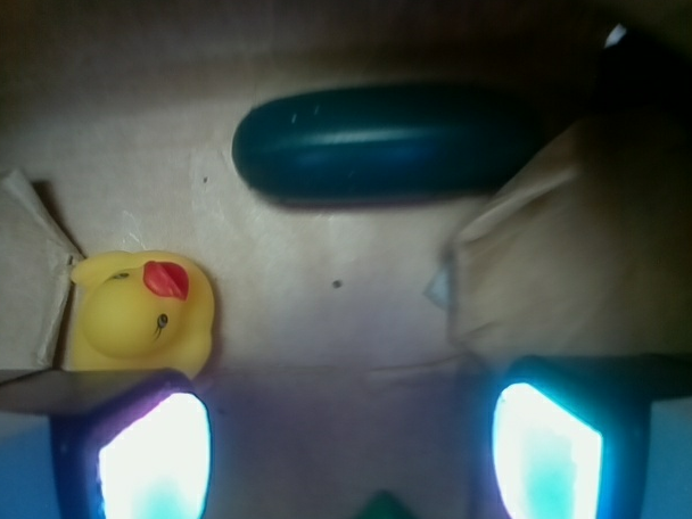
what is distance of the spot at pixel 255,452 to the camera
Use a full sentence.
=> The picture puts the spot at pixel 255,452 at a depth of 96 millimeters.
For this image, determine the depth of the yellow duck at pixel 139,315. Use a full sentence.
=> The distance from the camera to the yellow duck at pixel 139,315 is 73 millimeters.
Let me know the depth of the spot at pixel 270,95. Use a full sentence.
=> The estimated depth of the spot at pixel 270,95 from the camera is 98 millimeters.
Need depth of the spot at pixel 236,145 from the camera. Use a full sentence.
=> The z-distance from the camera to the spot at pixel 236,145 is 87 millimeters.
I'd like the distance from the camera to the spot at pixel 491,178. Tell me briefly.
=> The spot at pixel 491,178 sits 86 millimeters from the camera.
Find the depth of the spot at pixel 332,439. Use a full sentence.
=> Looking through the camera, the spot at pixel 332,439 is about 97 millimeters away.
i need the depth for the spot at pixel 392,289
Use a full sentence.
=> The range from the camera to the spot at pixel 392,289 is 100 millimeters.
